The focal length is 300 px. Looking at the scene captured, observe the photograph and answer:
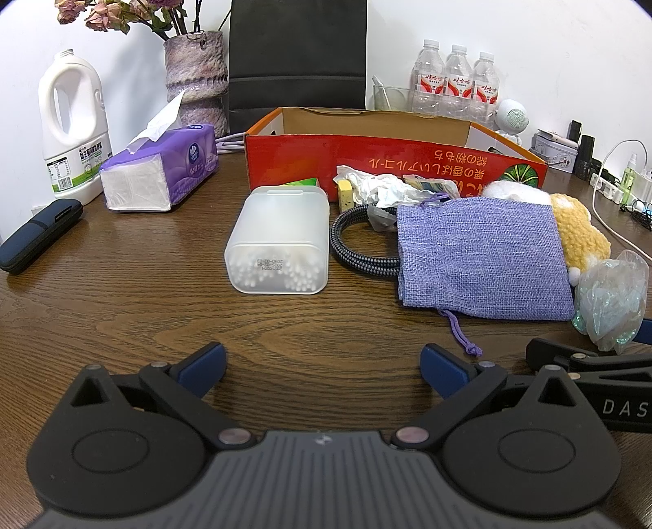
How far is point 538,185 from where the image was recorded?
27.2cm

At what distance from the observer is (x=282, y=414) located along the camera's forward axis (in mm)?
130

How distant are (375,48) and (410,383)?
25.36 inches

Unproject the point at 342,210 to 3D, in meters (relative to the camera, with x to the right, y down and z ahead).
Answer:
(0.015, -0.056, 0.268)

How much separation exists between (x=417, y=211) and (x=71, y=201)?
402mm

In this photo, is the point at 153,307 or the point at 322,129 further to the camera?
the point at 322,129

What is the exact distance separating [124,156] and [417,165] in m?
0.31

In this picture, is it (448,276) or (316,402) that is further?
(448,276)

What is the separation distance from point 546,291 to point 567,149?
62.1 centimetres

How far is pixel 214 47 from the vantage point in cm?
44.1

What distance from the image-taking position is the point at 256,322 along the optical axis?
6.95 inches

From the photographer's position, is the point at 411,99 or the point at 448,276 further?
the point at 411,99

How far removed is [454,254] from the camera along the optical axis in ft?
0.62

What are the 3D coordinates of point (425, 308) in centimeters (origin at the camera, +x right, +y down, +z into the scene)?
(6.4, 2.3, 18.6)

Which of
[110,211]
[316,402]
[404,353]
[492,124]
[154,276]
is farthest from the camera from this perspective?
[492,124]

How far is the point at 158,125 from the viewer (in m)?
0.27

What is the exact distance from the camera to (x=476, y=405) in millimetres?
68

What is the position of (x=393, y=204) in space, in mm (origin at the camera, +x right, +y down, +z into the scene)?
(57, -58, 247)

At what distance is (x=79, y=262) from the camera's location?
0.22m

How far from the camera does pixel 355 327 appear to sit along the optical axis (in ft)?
0.57

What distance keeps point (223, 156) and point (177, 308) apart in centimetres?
34.5

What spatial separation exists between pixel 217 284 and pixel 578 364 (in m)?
0.22

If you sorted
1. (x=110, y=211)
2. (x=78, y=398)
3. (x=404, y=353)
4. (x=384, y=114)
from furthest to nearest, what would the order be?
(x=384, y=114), (x=110, y=211), (x=404, y=353), (x=78, y=398)
